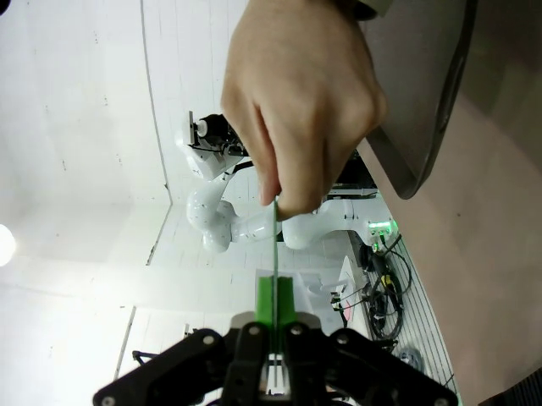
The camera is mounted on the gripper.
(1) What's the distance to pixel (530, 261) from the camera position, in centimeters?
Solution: 27.0 cm
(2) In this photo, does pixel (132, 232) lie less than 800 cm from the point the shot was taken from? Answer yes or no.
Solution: Yes
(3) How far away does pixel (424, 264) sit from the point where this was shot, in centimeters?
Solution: 55.6 cm
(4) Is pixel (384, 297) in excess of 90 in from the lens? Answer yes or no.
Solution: No
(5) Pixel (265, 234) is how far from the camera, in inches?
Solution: 44.1 in
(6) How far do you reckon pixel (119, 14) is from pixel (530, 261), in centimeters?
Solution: 330.8 cm
